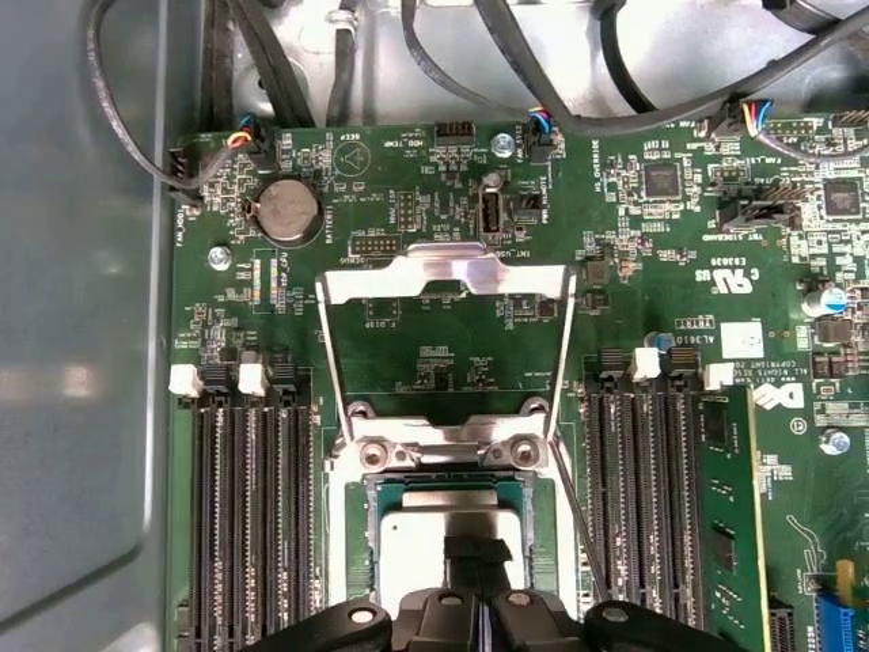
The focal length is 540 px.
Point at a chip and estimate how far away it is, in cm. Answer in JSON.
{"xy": [659, 175], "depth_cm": 17.6}
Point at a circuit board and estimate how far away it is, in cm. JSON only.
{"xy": [720, 462], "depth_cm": 15.1}
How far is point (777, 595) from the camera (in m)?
0.164
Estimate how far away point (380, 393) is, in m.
0.172
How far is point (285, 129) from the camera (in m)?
0.182
